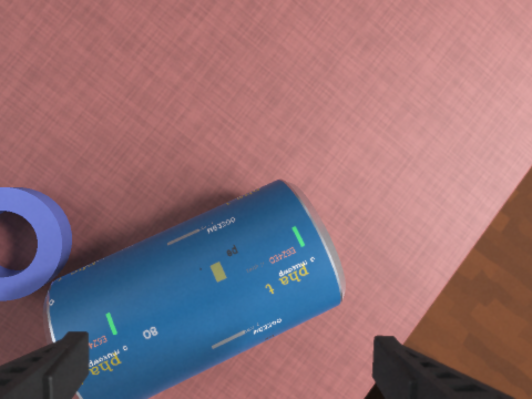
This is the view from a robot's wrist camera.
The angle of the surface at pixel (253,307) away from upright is 75 degrees.
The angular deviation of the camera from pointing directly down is 10 degrees.
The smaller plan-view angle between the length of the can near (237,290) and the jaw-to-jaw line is 25 degrees.
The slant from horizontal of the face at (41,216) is 0 degrees.
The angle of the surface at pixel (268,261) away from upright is 79 degrees.
